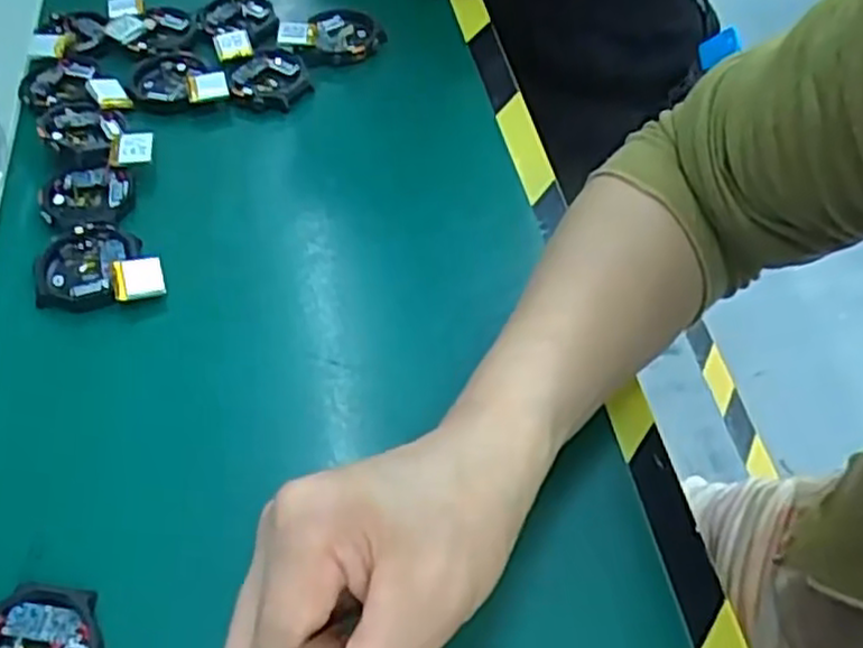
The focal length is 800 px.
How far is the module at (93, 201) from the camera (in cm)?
42.1
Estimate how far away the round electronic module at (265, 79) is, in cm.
47.4
